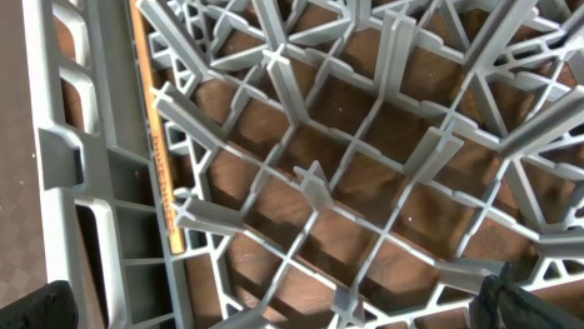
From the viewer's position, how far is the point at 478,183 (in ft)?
0.763

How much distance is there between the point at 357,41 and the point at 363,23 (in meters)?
0.012

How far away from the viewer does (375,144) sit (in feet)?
0.802

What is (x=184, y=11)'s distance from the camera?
274 mm

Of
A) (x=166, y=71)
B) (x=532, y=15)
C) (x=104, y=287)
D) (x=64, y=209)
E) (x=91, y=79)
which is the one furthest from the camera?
(x=166, y=71)

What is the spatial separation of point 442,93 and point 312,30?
0.087m

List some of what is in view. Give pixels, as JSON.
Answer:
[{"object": "wooden stick", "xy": [154, 118]}]

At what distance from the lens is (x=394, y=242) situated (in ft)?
0.758

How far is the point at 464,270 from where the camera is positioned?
20.5cm

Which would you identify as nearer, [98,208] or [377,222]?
[98,208]

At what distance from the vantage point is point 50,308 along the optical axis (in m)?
0.080

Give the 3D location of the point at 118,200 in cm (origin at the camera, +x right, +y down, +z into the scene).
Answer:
(-9.2, 1.9, 20.8)

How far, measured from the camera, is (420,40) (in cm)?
24.9

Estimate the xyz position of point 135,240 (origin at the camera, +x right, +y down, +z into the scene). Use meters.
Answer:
(-0.087, 0.043, 0.221)

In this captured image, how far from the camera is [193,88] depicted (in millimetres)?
265

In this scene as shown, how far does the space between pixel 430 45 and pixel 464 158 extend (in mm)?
70

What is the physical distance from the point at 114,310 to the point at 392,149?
0.172 m

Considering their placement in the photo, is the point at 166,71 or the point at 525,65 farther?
the point at 166,71
